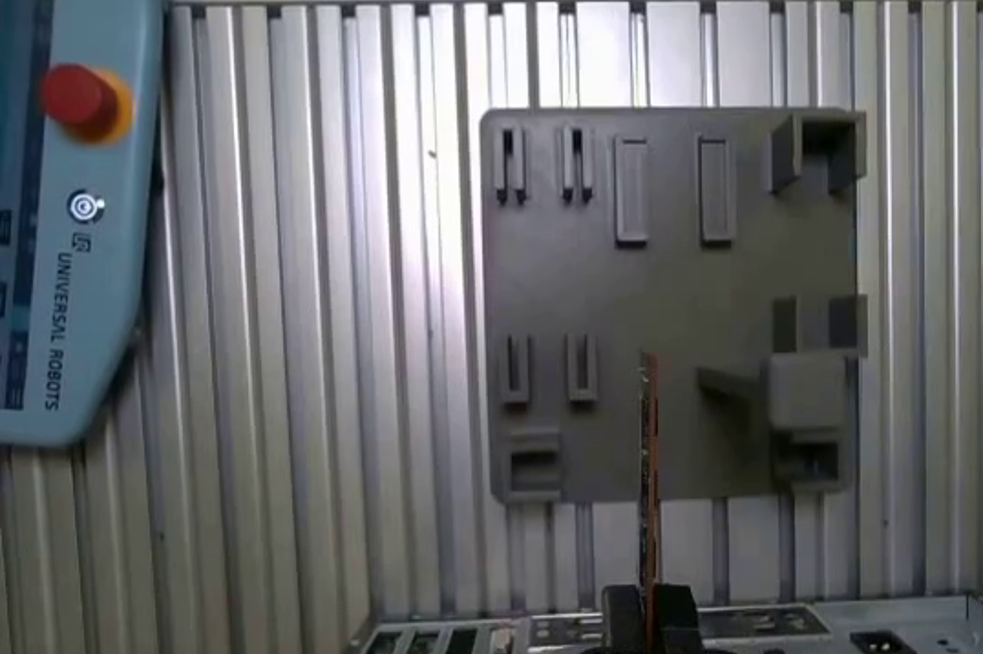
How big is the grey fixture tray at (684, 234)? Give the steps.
Physical size ≈ 21.4 cm
Edges: (672, 110), (675, 498)
Size in the image = √((675 - 672)² + (498 - 110)²) = 388 px
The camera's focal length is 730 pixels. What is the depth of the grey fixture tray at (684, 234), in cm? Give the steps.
Depth = focal length · physical size / size in the image = 730 · 21.4 / 388 = 40.3 cm
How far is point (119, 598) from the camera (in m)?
0.401
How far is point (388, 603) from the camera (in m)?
0.408
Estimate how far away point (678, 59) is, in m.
0.400
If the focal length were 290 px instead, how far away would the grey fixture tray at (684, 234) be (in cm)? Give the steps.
Depth = focal length · physical size / size in the image = 290 · 21.4 / 388 = 16.0 cm
